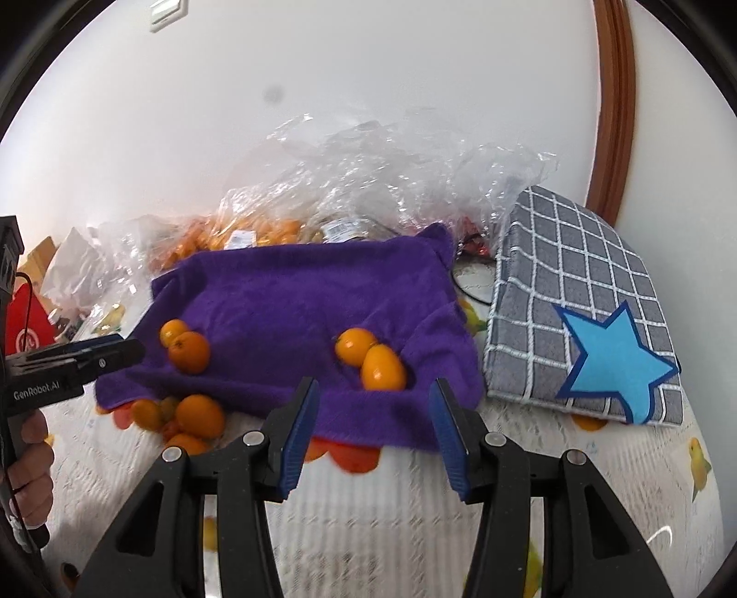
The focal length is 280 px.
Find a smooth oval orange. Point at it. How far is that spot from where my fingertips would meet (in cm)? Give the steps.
Where the fingertips would meet: pixel (376, 391), depth: about 12.9 cm
Smooth oval orange: pixel (382, 370), depth: about 19.9 cm
Forward = object depth - fingertip depth = 19.9 - 12.9 = 7.0 cm
Right of the fingertips: about 0.5 cm
Down from the fingertips: about 0.4 cm
Total distance = sqrt(forward^2 + right^2 + down^2) = sqrt(7.0^2 + 0.5^2 + 0.4^2) = 7.0 cm
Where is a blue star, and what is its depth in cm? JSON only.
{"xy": [615, 364], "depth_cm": 19.0}
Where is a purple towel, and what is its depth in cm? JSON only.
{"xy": [272, 310], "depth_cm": 29.7}
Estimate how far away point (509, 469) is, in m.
0.06
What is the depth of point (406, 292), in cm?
29.8
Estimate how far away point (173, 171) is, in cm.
40.0
